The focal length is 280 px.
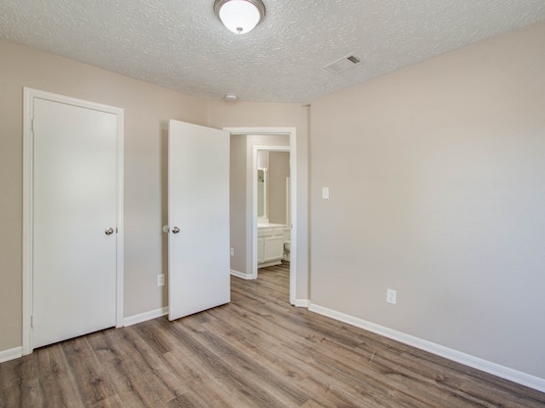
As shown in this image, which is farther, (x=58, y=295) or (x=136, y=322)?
(x=136, y=322)

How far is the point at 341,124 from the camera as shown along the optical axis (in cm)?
290

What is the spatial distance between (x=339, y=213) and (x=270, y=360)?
1506mm

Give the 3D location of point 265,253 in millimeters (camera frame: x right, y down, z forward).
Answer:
(-134, 872, 4922)

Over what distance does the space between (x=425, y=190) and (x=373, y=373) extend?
4.73 feet

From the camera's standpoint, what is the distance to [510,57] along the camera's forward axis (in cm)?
199

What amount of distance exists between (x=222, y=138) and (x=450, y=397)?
287 centimetres

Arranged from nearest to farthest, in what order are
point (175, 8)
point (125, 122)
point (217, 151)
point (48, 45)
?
point (175, 8), point (48, 45), point (125, 122), point (217, 151)

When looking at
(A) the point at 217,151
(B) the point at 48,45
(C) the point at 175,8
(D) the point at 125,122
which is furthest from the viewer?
(A) the point at 217,151

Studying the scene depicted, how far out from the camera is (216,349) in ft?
7.29

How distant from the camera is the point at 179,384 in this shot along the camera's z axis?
1.78 metres

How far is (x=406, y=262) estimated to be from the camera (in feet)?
8.05

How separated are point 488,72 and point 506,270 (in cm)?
139

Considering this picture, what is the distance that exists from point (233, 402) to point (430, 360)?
4.98 feet

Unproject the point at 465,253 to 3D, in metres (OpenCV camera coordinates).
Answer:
(1.43, 0.37, 2.17)

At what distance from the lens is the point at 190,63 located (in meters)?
2.32

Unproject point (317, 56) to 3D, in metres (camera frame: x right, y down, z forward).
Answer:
(0.35, -1.17, 2.24)

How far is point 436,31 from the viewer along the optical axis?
1.95m

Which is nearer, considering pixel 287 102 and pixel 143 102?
pixel 143 102

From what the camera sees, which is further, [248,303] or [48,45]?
[248,303]

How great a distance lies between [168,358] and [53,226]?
139 cm

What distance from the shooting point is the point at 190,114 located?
10.2 ft

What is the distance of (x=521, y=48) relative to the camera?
195 cm
